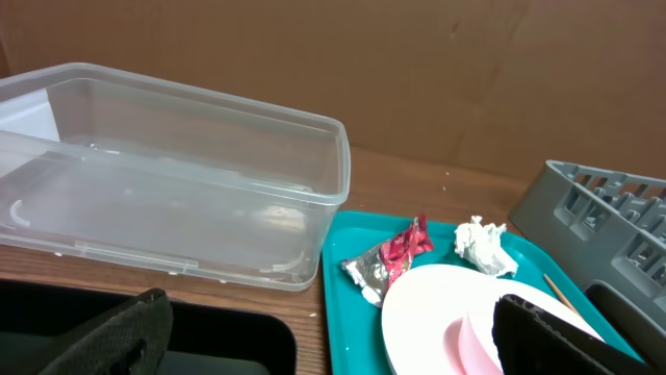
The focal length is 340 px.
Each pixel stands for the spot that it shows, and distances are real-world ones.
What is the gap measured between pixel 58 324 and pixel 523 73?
0.681m

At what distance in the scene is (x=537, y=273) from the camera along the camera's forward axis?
417 millimetres

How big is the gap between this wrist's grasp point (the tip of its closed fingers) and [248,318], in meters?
0.147

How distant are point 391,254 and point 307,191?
159mm

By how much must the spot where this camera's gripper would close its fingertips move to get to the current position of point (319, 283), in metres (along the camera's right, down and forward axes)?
(-0.012, 0.056, 0.225)

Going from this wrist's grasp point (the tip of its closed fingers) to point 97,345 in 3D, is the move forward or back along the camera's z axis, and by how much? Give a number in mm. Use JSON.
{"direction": "back", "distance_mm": 29}

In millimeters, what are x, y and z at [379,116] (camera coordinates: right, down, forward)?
(81, -129, 603)

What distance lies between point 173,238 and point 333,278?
14.9 cm

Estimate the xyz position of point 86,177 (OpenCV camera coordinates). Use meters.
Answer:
(-0.185, -0.008, 0.251)

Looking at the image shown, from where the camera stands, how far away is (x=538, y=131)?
63.6 cm

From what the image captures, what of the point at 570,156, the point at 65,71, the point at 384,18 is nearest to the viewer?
the point at 65,71

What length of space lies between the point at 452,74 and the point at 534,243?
298 mm

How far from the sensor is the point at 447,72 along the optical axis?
1.864 ft

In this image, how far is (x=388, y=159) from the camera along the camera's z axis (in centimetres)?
61.2

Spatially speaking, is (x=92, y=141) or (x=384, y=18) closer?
(x=92, y=141)

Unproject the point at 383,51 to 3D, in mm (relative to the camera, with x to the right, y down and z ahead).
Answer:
(80, -222, 545)

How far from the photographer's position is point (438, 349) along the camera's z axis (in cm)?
27.7

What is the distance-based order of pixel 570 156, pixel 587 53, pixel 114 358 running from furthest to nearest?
pixel 570 156 > pixel 587 53 > pixel 114 358

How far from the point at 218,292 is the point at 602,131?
2.422 feet

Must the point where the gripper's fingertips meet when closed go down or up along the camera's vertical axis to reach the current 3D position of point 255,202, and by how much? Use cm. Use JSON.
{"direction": "up", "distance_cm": 2.3}

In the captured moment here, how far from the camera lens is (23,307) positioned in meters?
0.209

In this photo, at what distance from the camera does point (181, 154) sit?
0.434m

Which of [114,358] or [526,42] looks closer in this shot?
[114,358]

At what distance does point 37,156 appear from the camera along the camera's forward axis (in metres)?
0.240

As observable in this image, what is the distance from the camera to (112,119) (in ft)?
1.327

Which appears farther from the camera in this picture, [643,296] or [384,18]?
[384,18]

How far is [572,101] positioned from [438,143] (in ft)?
0.815
